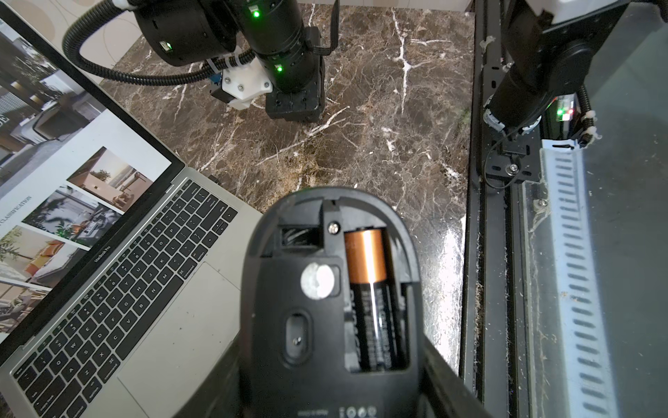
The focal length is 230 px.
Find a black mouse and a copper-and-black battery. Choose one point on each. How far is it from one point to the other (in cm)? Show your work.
Black mouse: pixel (317, 317), depth: about 6.8 cm
Copper-and-black battery: pixel (369, 289), depth: about 7.4 cm
Gap across the image: about 1.7 cm
Depth gap = 7.4 - 6.8 = 0.6 cm
Distance = sqrt(gap across the image^2 + depth gap^2) = sqrt(1.7^2 + 0.6^2) = 1.8 cm
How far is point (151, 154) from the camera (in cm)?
31.4
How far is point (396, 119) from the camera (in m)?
0.362
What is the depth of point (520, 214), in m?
0.281
